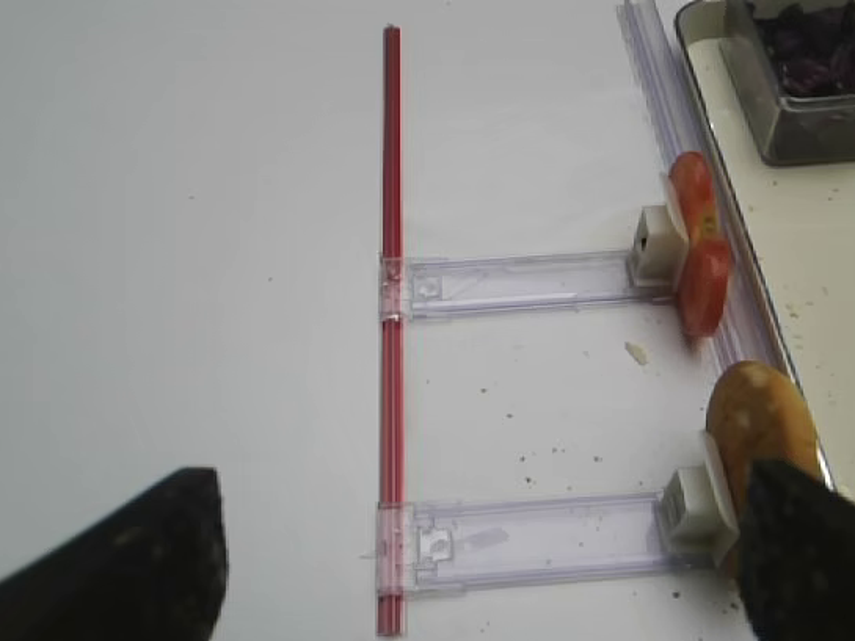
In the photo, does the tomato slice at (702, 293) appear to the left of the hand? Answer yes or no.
no
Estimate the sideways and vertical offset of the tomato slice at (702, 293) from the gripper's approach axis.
10.3 cm to the right and 3.8 cm down
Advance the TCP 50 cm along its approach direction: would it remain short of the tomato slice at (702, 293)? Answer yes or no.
no
